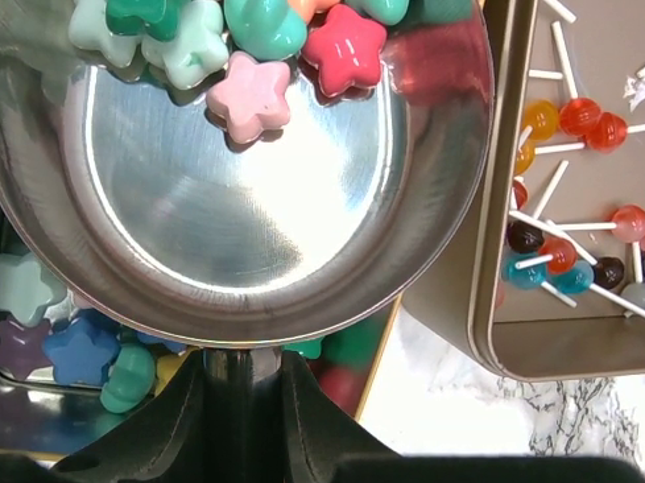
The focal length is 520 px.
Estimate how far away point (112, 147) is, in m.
0.14
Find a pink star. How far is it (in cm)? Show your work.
Location: (249, 100)
Edges: (247, 56), (247, 141)
Size in pixels = 141 - 56 = 85 px
Physical size ~ 2.3 cm
Distance from the camera = focal length * physical size / size in pixels = 520 * 2.3 / 85 = 14.1 cm
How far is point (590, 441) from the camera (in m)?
0.26
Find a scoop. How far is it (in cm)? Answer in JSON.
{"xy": [232, 250], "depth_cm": 14.5}
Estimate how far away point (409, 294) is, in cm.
20.4
